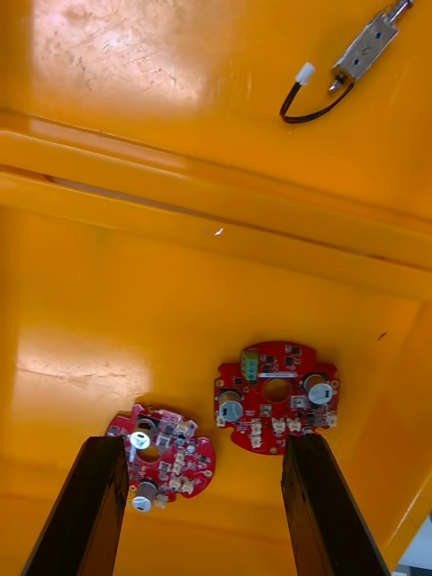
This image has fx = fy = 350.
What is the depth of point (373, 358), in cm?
25.5
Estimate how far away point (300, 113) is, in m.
0.201
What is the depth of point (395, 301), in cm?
24.0
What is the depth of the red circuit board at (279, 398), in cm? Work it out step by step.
Physical size ≈ 9.1 cm
Edges: (214, 398), (337, 398)
Size in the image = 337 - 214 = 123 px
Depth = focal length * physical size / size in the image = 350 * 9.1 / 123 = 25.9 cm
